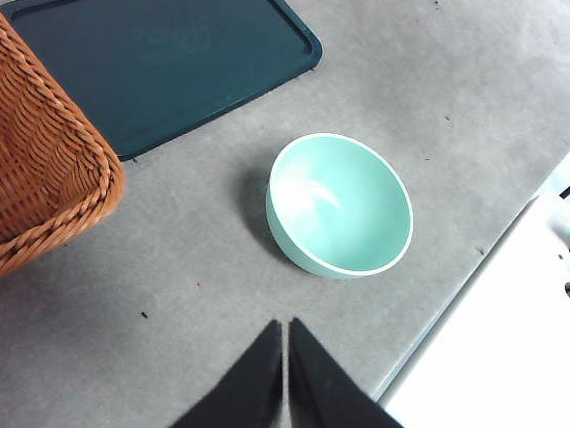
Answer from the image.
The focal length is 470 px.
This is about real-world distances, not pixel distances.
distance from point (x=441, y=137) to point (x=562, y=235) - 16.9 cm
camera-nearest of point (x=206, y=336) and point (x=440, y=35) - point (x=206, y=336)
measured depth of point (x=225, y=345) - 33.2 cm
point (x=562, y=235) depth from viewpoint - 51.7 cm
